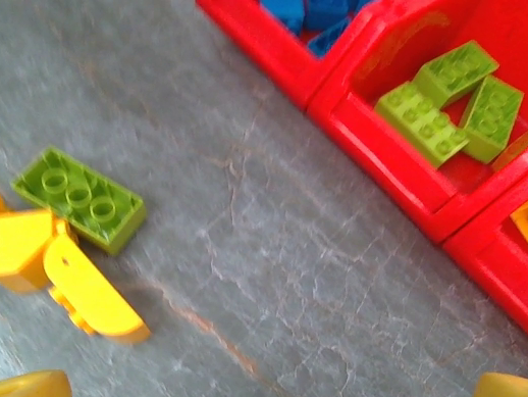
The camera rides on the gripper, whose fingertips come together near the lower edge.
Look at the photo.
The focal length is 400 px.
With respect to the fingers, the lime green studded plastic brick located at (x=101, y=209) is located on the left.
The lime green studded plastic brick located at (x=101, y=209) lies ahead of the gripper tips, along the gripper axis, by 14 cm.
